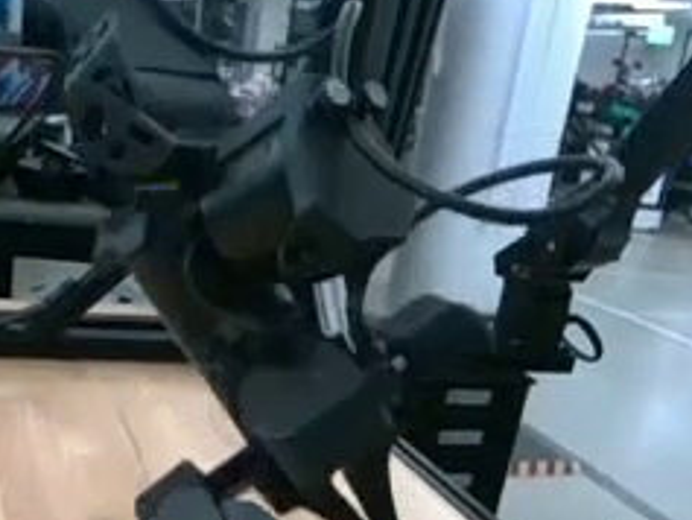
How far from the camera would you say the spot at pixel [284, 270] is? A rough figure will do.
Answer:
41 cm
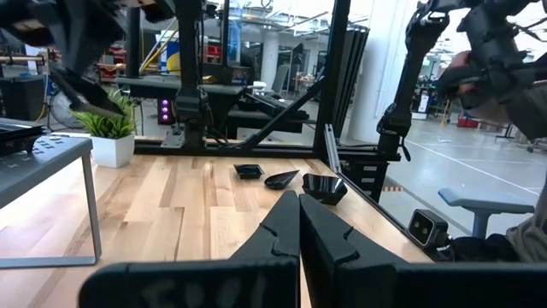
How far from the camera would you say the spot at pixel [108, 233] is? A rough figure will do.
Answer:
39 cm
